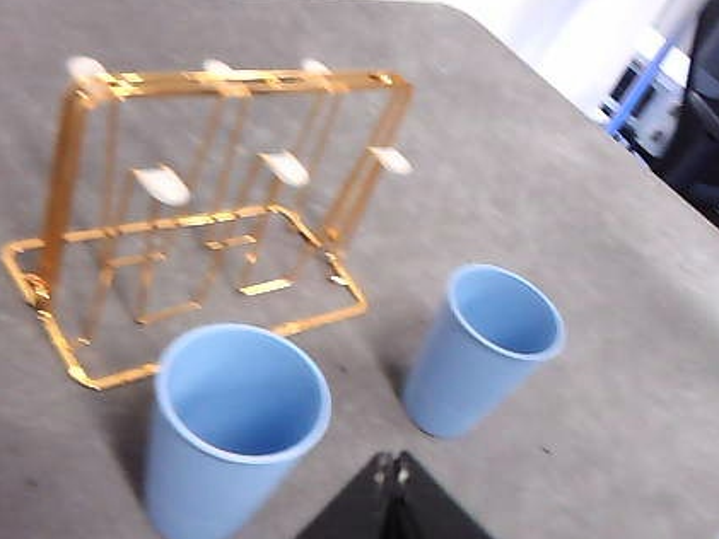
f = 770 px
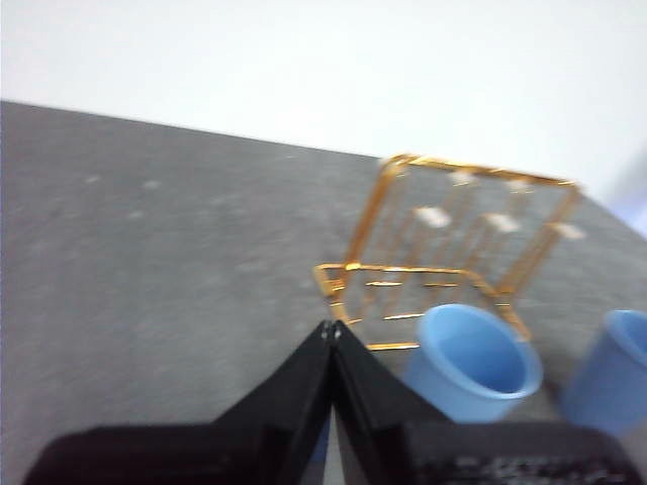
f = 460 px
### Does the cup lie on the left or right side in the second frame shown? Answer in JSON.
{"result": "right"}

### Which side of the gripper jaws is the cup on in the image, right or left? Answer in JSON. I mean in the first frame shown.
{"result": "left"}

